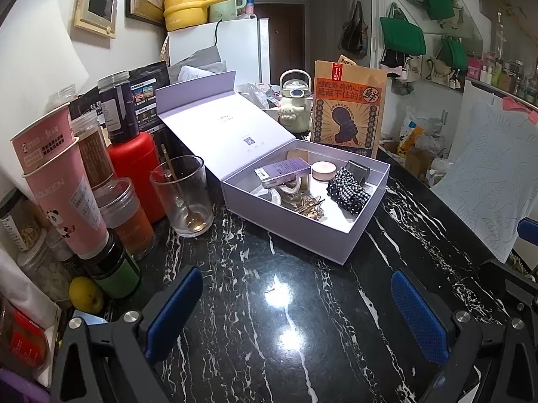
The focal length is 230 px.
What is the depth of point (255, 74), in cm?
101.8
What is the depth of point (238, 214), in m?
0.379
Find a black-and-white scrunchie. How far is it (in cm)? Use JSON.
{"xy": [347, 191], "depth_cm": 36.2}
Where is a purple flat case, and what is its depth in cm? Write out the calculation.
Location: (283, 171)
Edge pixels: (260, 179), (309, 164)
Apparent size = sqrt((309 - 260)^2 + (179 - 164)^2) = 51 px
Actual size ≈ 8.9 cm
Distance = focal length * actual size / apparent size = 230 * 8.9 / 51 = 40.1 cm
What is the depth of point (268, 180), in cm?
37.0
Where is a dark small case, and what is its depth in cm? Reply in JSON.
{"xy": [358, 171], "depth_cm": 42.3}
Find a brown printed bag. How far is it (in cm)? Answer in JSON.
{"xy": [347, 113], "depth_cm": 45.0}
